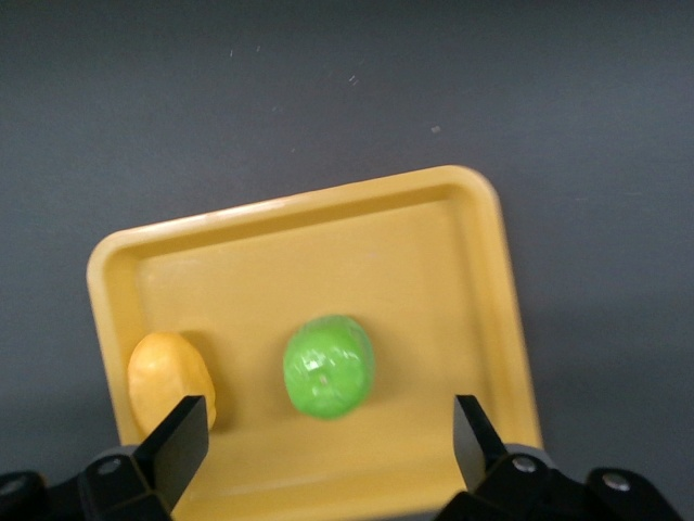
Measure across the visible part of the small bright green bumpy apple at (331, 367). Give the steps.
Real span ≈ 6.1 cm
Opposite edges: (285, 373), (373, 362)
Span in pixels = √((373 − 285)² + (373 − 362)²) = 89 px
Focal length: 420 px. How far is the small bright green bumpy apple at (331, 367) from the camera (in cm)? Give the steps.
Depth = focal length × real span / span in pixels = 420 × 6.1 / 89 = 28.8 cm
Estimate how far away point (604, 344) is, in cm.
34.3
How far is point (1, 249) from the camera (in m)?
0.353
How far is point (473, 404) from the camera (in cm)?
13.8
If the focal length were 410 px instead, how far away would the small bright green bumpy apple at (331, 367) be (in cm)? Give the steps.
Depth = focal length × real span / span in pixels = 410 × 6.1 / 89 = 28.1 cm
